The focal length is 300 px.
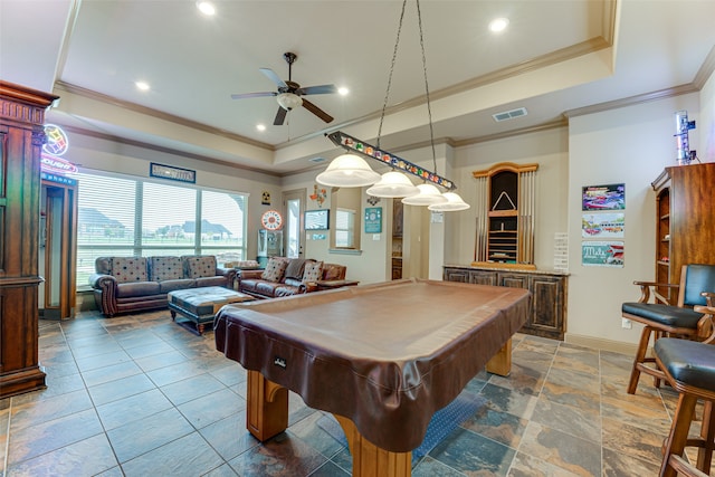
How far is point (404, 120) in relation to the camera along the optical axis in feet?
15.1

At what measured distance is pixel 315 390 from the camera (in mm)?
1162

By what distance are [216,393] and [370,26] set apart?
3.65m

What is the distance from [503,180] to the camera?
474 cm

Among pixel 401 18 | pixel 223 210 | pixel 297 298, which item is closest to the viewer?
pixel 297 298

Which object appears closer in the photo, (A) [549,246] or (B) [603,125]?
(B) [603,125]

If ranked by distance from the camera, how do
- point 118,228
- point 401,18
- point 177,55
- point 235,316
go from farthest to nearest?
point 118,228
point 177,55
point 401,18
point 235,316

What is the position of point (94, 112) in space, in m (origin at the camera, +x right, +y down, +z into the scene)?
(-3.98, -1.91, 4.47)

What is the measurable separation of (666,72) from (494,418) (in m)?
3.76

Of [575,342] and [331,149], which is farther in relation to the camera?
[331,149]

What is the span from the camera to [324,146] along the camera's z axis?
5758 mm

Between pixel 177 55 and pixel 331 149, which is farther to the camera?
pixel 331 149

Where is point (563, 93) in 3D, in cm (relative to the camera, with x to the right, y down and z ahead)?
(236, -166, 338)

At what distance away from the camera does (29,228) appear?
2494 mm

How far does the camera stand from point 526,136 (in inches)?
178

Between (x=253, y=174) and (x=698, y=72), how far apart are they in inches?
296

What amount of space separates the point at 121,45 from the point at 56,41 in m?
0.64

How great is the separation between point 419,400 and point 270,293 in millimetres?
4743

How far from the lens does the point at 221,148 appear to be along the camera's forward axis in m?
6.03

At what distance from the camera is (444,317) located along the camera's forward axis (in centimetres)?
187

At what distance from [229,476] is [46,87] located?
4873mm

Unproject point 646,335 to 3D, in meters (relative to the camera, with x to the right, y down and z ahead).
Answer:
(2.49, 0.84, 2.55)

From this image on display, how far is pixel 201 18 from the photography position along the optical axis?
288cm
